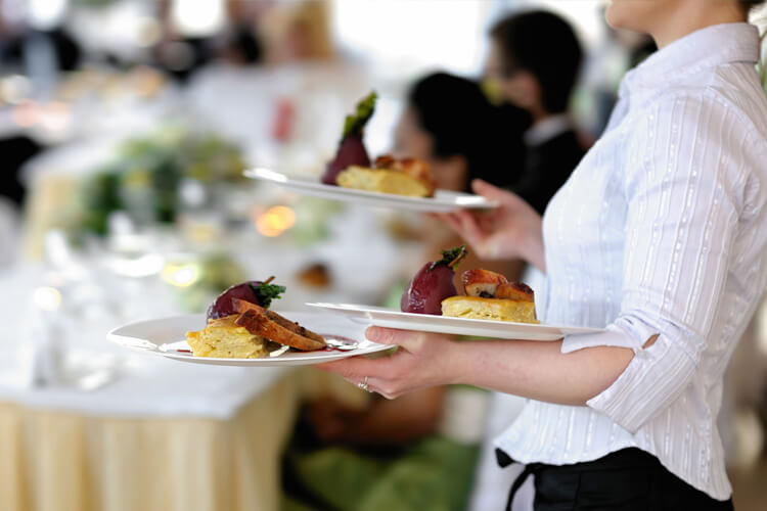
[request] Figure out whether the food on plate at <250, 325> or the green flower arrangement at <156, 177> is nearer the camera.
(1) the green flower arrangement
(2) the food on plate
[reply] 2
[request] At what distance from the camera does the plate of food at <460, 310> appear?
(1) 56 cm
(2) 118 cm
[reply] 2
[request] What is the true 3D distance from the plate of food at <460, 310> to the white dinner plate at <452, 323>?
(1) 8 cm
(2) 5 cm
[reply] 1
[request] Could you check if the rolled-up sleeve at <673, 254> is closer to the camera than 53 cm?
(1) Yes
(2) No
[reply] 2
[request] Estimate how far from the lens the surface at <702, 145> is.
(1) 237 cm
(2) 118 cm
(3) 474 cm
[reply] 2
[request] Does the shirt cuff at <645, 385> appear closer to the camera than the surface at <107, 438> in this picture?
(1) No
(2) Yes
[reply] 2
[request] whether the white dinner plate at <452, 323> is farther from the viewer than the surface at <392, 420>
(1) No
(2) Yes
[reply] 1
